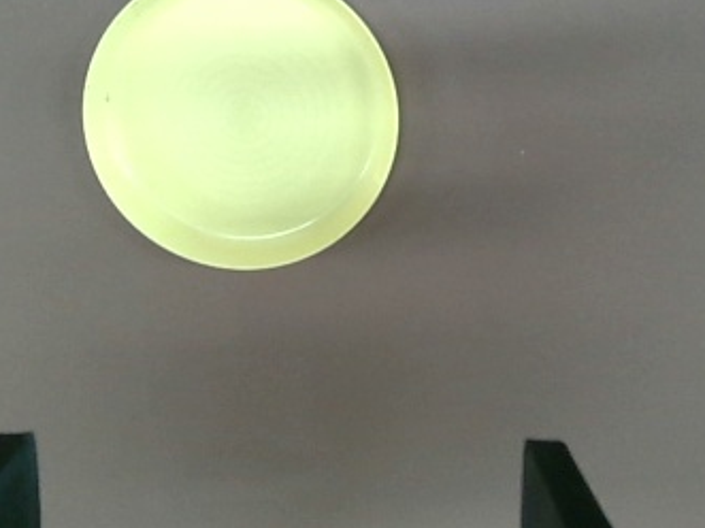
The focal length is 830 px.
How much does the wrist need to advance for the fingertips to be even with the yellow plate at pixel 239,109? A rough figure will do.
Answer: approximately 13 in
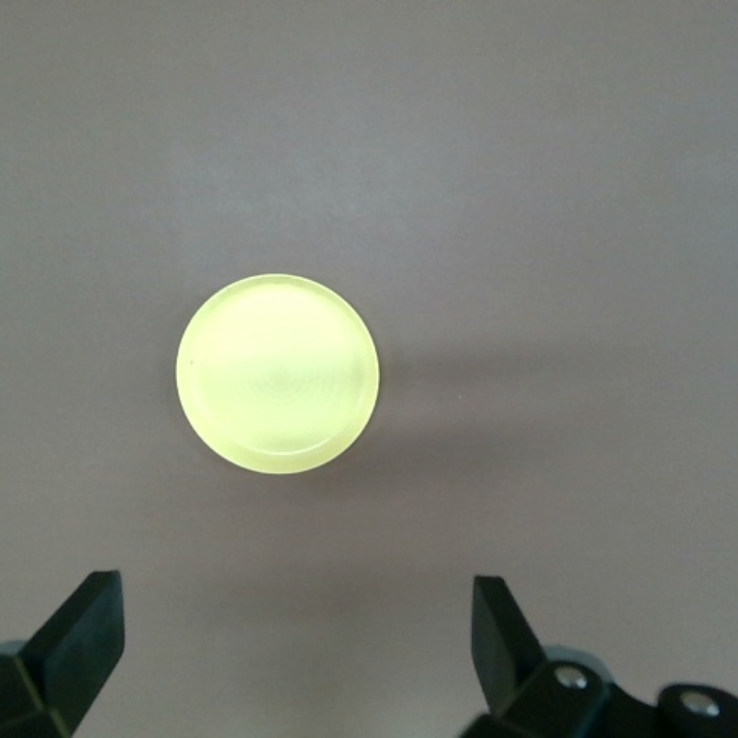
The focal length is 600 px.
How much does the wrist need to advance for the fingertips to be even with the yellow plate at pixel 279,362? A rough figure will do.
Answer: approximately 16 in
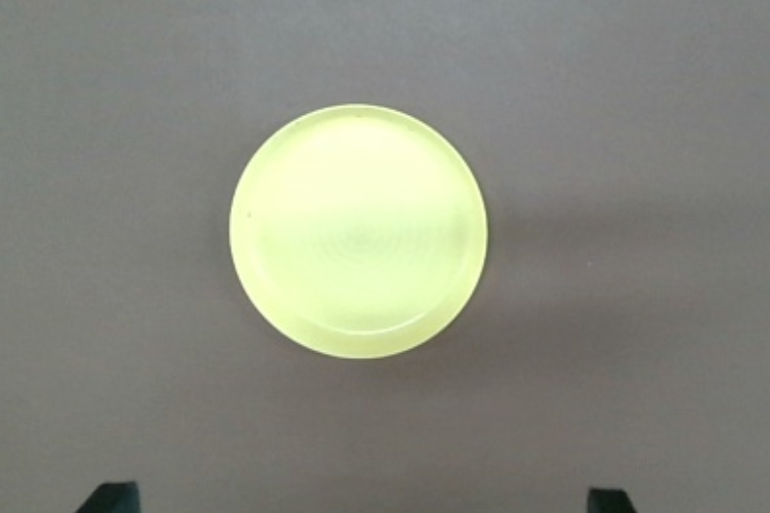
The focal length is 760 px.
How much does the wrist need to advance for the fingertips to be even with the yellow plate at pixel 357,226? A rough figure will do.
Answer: approximately 16 in
